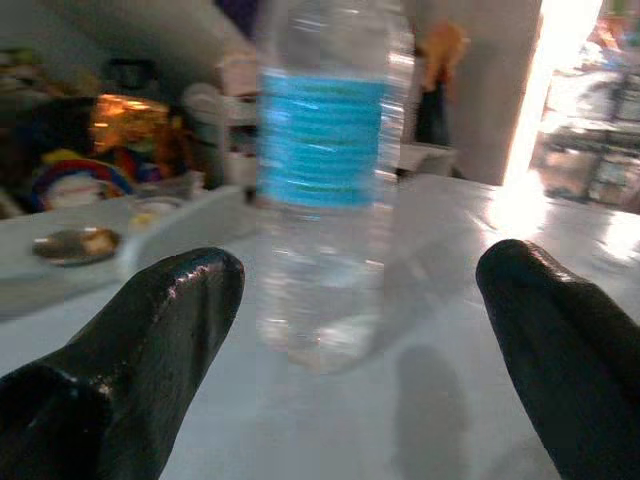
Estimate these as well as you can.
Give the depth of the surface at (375, 382) relative to the camera. [mm] 181mm
From the camera's point of view, is the surface at (611, 322) or the surface at (484, 292) farther away? the surface at (484, 292)
Distance between the surface at (613, 256) and the surface at (611, 322) please
[mm] 369mm
